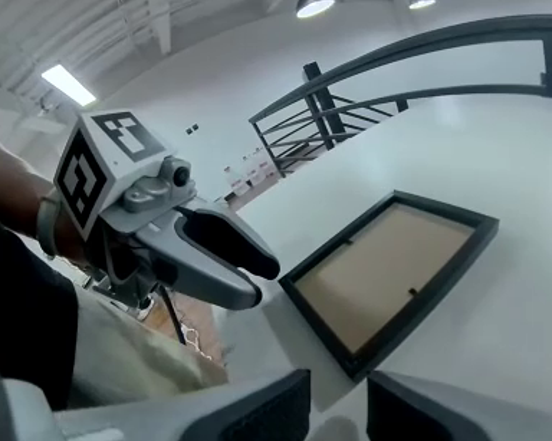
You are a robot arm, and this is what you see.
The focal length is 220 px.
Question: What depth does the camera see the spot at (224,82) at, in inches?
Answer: 138.6 in

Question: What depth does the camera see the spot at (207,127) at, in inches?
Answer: 143.3 in

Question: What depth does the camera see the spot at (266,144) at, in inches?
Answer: 112.6 in

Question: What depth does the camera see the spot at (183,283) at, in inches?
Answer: 6.3 in

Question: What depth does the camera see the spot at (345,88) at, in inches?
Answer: 151.0 in

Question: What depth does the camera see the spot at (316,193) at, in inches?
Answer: 13.7 in

